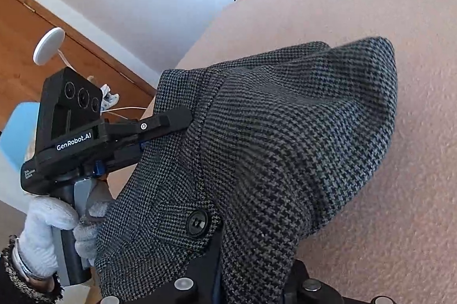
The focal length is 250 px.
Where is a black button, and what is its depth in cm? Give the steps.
Pixel: (197, 225)
Edges: (194, 237), (201, 209)
Size in pixels = sqrt((201 - 194)^2 + (237 - 209)^2) = 29 px
Real size ≈ 1.6 cm
Depth = focal length * real size / size in pixels = 250 * 1.6 / 29 = 13.8 cm
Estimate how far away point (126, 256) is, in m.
0.147
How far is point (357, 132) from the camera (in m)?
0.096
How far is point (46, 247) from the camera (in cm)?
16.1
